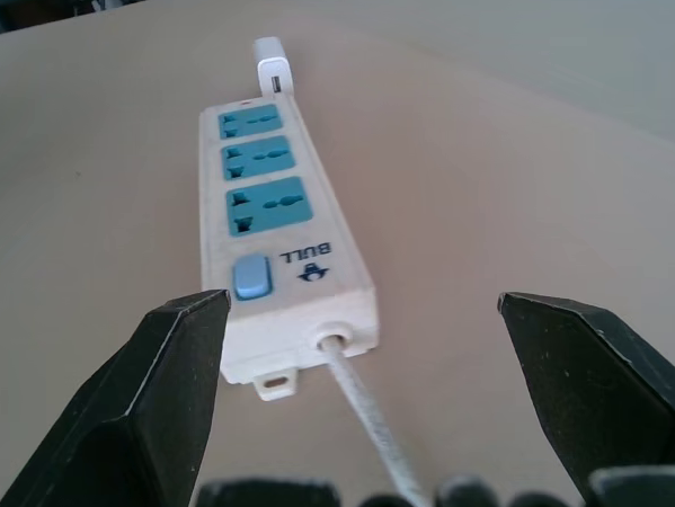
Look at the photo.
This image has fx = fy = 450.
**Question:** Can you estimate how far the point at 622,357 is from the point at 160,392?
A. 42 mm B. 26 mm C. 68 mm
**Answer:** C. 68 mm

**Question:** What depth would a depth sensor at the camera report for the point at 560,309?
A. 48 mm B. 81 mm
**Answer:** B. 81 mm

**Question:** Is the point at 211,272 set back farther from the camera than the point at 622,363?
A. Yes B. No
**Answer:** A. Yes

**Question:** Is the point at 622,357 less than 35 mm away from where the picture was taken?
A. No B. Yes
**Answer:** A. No

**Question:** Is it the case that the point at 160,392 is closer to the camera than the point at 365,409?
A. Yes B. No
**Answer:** A. Yes

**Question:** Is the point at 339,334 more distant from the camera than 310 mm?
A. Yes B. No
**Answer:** B. No

